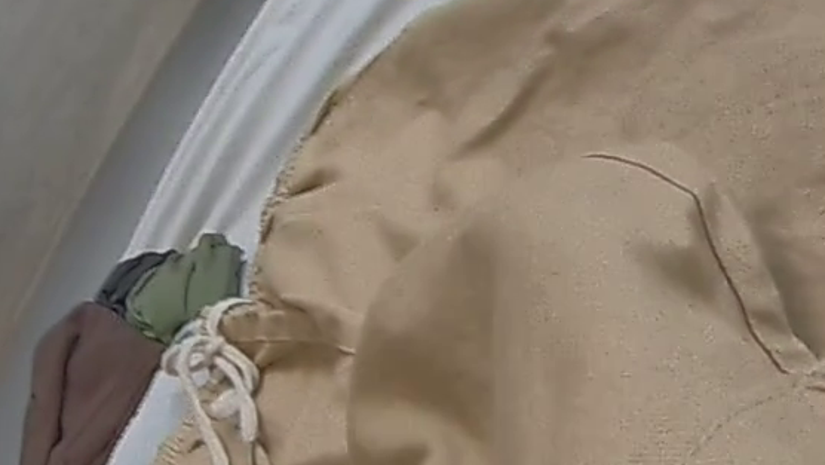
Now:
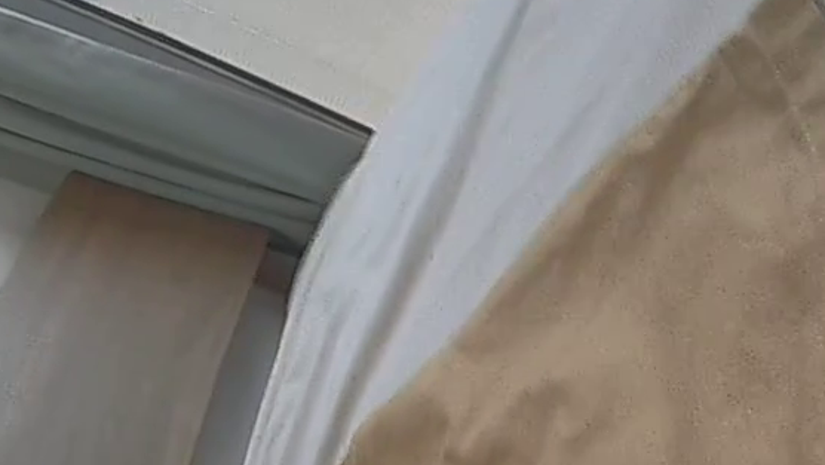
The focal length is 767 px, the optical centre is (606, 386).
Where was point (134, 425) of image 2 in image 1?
[98, 36]
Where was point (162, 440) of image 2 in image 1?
[123, 59]
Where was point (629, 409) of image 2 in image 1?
[797, 4]
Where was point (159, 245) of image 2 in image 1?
out of view
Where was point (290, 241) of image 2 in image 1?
out of view
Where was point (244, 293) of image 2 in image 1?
out of view
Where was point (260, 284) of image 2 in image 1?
out of view
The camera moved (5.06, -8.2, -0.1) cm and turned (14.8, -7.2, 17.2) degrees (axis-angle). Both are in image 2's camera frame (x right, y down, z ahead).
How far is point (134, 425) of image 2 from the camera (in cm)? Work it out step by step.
Match in image 1: (98, 36)
Lens distortion: too large to triangulate
Depth: about 105.1 cm
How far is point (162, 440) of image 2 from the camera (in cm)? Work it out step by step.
Match in image 1: (123, 59)
Lens distortion: too large to triangulate
Depth: about 106.7 cm
